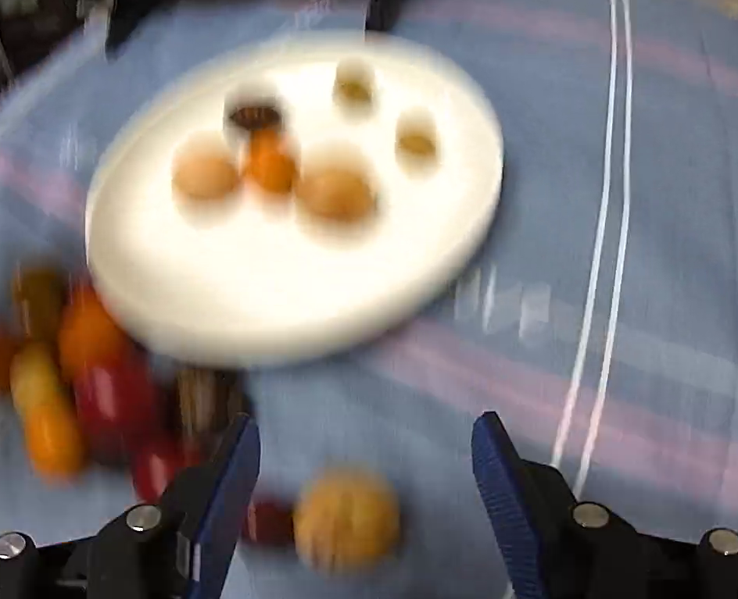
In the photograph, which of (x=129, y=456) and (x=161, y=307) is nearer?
(x=129, y=456)

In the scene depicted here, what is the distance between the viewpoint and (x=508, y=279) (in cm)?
23.8

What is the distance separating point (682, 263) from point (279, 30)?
0.412 m

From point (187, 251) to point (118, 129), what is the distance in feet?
0.612

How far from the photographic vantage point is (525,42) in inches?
13.55

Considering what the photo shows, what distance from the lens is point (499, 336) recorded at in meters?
0.222

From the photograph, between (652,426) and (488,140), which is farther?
(488,140)

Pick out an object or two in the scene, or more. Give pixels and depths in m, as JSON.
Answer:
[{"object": "plate", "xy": [233, 308], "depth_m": 0.247}, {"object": "pale yellow fruit", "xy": [346, 519], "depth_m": 0.165}]

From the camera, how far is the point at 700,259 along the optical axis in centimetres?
22.1

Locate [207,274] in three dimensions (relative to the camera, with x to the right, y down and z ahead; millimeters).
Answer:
(-91, -14, 261)

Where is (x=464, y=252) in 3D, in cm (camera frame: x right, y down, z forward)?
(4.4, -2.2, 21.9)

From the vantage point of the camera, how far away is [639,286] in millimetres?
220

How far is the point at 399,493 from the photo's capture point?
192 millimetres

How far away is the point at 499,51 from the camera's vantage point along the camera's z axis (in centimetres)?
34.3

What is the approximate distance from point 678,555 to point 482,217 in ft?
0.601

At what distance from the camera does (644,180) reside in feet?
0.830

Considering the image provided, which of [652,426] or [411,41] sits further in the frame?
[411,41]

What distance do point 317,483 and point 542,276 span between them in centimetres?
14.7
